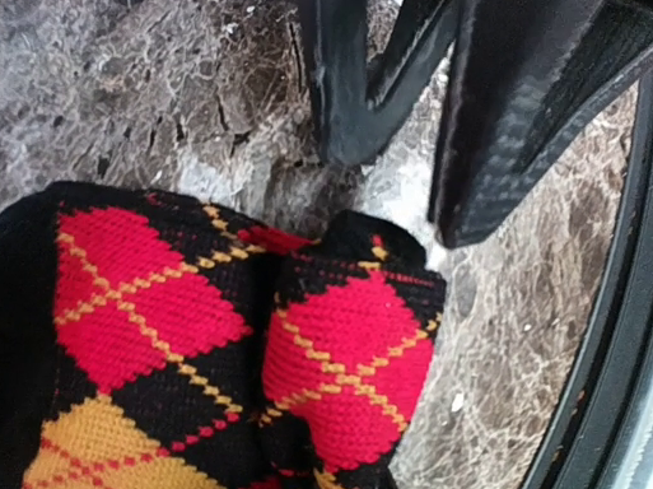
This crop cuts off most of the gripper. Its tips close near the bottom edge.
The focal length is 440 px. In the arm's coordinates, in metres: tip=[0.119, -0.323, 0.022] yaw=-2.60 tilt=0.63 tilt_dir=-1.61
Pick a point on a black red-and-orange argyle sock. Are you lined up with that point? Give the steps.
Black red-and-orange argyle sock: pixel (113, 321)
Going straight down, the gripper lands at: (327, 459)
Offset right in the picture ≈ -0.050 m
Offset up in the picture ≈ 0.038 m
Picture right, in the arm's axes = (cos(yaw), sin(yaw)) = (cos(-2.60), sin(-2.60)) = (-0.857, -0.516)
Picture up, in the arm's axes = (-sin(yaw), cos(yaw)) = (0.516, -0.857)
Move = offset right · picture right + offset up · picture up = -0.050 · (-0.857, -0.516) + 0.038 · (0.516, -0.857) = (0.062, -0.007) m
Target = tip + move = (0.119, -0.323) + (0.062, -0.007) = (0.181, -0.330) m
Length of the move = √(0.062² + (-0.007)²) = 0.062 m
Lined up (within 0.02 m)? 0.062 ≥ 0.02, so no
